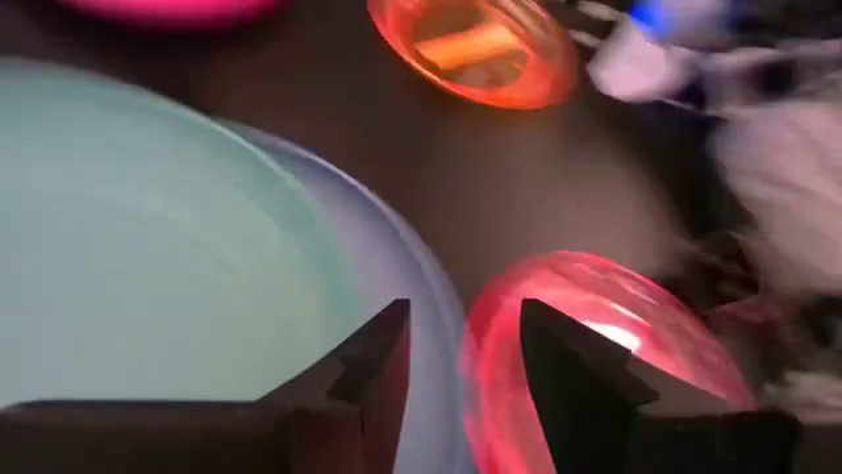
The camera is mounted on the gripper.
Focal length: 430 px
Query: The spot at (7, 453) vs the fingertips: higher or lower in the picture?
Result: Lower.
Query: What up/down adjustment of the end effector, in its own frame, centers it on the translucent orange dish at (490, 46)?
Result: 0.09 meters up.
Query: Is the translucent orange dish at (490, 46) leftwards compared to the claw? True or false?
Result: False.
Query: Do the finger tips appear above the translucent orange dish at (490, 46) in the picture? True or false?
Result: False.
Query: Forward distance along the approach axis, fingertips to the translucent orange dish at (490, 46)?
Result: About 0.28 meters.
